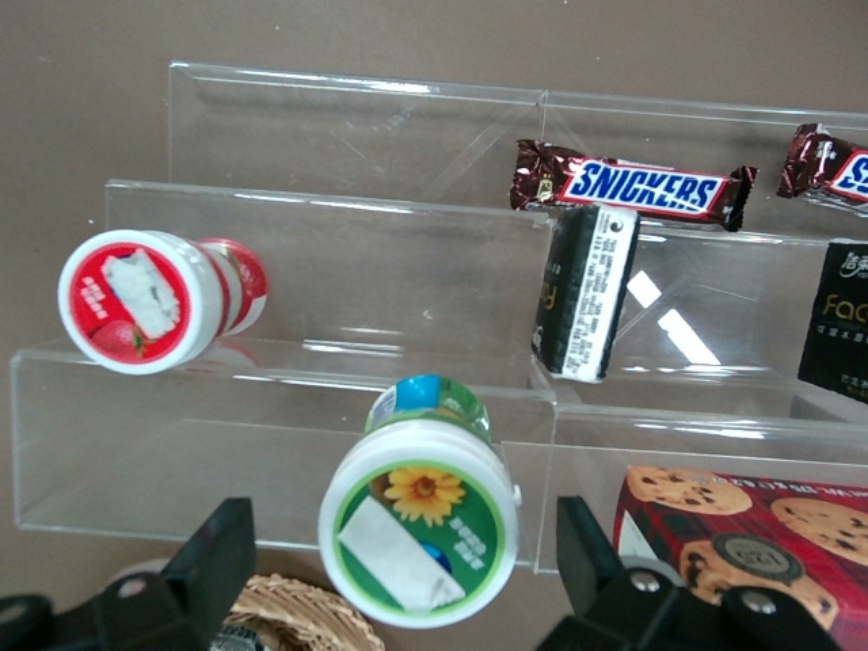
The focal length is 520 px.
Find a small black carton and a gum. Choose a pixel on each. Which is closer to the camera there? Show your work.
Small black carton: pixel (589, 292), depth ≈ 22.0 cm
Gum: pixel (421, 536), depth ≈ 13.8 cm
Depths: 13.8 < 22.0
Answer: gum
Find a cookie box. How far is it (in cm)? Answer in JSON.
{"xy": [739, 536], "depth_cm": 17.1}
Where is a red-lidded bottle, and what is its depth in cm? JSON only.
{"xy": [149, 299], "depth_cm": 19.2}
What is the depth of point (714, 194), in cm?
30.8
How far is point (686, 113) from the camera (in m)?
0.346
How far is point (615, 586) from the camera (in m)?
0.096
